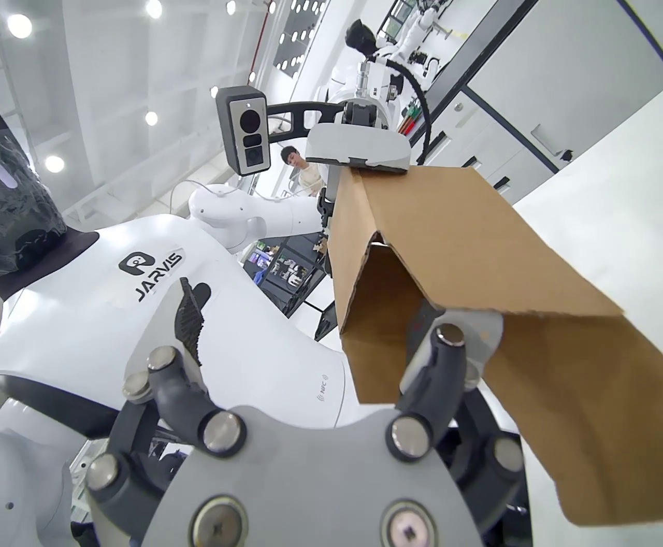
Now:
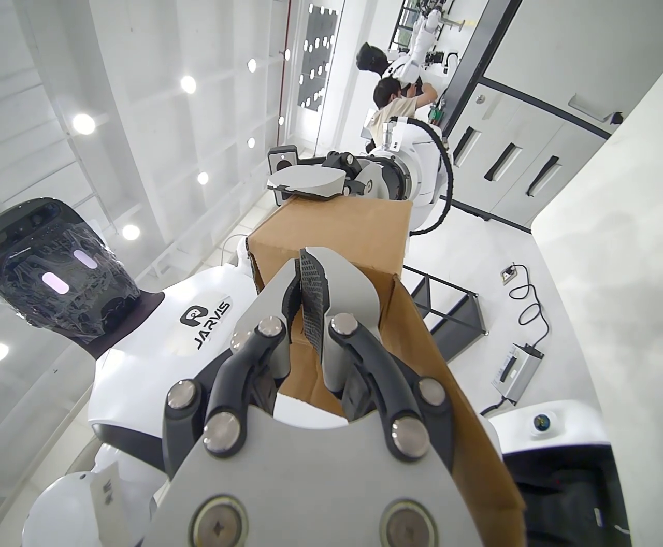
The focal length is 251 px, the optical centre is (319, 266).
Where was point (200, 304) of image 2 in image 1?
[146, 252]
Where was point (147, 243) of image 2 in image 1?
[72, 180]
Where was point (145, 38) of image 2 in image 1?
out of view
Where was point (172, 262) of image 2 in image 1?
[100, 208]
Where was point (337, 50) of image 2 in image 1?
[325, 20]
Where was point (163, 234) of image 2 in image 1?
[93, 173]
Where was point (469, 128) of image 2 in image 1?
[442, 133]
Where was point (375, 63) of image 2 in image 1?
[363, 44]
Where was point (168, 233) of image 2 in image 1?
[98, 174]
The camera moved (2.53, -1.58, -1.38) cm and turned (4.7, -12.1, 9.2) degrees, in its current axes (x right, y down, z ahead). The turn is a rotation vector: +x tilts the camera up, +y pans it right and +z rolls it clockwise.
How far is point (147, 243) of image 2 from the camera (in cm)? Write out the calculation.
Same point in image 1: (72, 180)
Lens distortion: too large to triangulate
Depth by eye ~ 433.4 cm
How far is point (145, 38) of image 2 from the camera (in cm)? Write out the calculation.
Same point in image 1: out of view, so can't triangulate
Depth by eye ~ 341.1 cm
